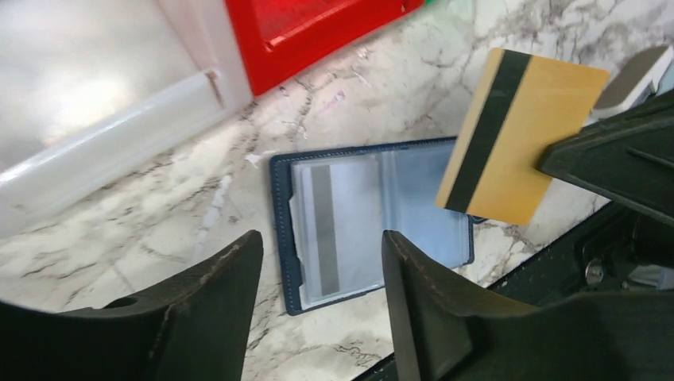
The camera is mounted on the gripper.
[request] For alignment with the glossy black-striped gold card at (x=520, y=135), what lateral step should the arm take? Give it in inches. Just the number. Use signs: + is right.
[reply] 3.7
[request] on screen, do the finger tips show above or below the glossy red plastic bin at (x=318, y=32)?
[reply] Below.
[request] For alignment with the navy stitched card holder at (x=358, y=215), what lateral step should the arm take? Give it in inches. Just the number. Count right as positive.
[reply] 0.8
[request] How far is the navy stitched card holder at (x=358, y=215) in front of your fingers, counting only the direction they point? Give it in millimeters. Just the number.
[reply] 59
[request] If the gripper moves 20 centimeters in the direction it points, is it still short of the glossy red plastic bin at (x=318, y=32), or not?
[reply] No.
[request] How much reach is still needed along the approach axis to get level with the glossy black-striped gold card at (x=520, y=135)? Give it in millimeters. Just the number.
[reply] 46
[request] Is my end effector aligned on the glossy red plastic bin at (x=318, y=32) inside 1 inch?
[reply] No.
